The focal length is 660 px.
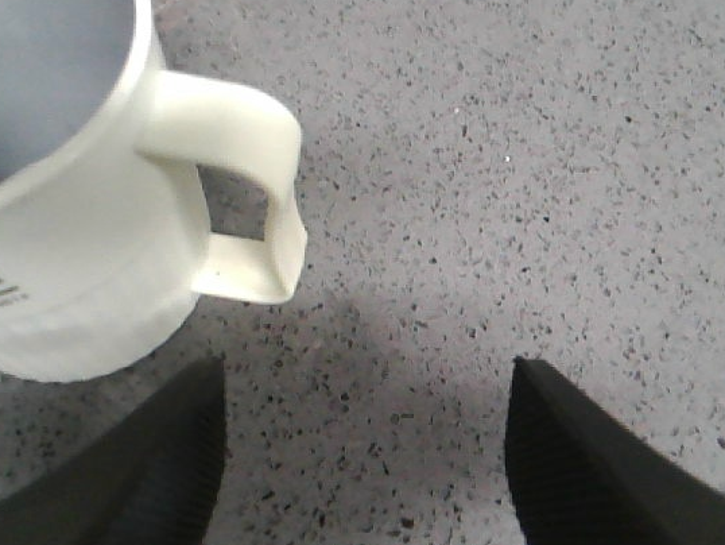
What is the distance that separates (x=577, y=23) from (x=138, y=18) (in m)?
0.19

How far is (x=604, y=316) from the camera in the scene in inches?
8.04

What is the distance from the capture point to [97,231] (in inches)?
4.93

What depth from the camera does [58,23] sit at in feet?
0.51

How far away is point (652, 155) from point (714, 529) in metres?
0.19

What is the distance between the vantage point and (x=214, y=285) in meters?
0.19

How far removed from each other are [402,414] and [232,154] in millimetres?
98

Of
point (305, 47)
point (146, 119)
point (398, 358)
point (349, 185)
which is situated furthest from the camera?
point (305, 47)

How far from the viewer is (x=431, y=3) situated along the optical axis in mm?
249

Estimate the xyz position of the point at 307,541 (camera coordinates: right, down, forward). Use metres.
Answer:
(-0.014, 0.069, 0.176)

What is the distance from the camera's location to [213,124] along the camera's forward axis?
122 mm

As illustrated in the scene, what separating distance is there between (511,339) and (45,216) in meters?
0.14

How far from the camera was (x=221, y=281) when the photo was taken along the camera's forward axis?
0.612 ft

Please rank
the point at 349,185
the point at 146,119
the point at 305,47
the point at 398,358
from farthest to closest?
the point at 305,47, the point at 349,185, the point at 398,358, the point at 146,119

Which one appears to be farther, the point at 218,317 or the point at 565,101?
the point at 565,101

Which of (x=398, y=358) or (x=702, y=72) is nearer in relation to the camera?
(x=398, y=358)

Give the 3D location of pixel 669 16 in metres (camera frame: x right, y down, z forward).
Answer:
(0.118, -0.098, 0.254)

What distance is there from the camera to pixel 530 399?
98 millimetres

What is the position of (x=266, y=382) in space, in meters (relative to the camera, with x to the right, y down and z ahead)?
(-0.028, 0.031, 0.191)

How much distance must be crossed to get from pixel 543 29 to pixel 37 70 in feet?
0.57

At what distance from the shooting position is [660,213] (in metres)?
0.22

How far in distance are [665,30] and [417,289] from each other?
0.15 m

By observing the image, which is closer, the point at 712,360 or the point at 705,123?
the point at 712,360
